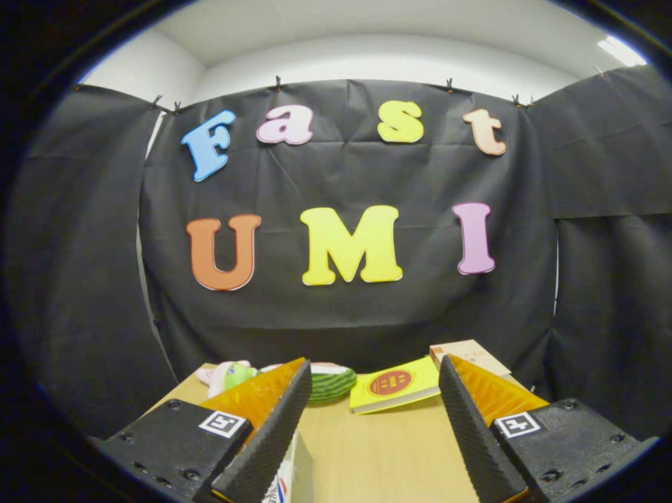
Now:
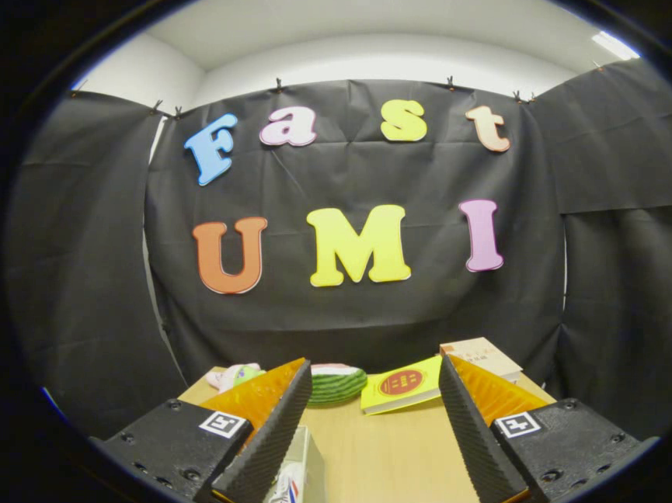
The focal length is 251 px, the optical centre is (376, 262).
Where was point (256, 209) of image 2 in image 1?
[250, 207]
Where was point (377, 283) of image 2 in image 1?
[368, 283]
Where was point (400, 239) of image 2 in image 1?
[393, 240]
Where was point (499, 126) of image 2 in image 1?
[496, 130]
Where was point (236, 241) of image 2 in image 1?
[229, 238]
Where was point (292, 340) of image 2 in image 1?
[282, 338]
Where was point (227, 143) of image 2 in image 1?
[224, 140]
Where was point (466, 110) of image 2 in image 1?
[464, 113]
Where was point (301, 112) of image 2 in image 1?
[299, 111]
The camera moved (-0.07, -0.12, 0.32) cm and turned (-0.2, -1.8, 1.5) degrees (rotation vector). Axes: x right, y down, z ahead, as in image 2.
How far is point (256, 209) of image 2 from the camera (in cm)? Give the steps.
Same point in image 1: (250, 207)
Lens distortion: too large to triangulate
Depth ≈ 80.8 cm
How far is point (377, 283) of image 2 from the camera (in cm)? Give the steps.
Same point in image 1: (368, 283)
Lens distortion: small
Without the rotation = (368, 283) rotated by (0.2, 1.8, -1.5) degrees = (376, 282)
Disparity in x = 376 - 377 = -1 px, too small to triangulate
Depth ≈ 85.3 cm
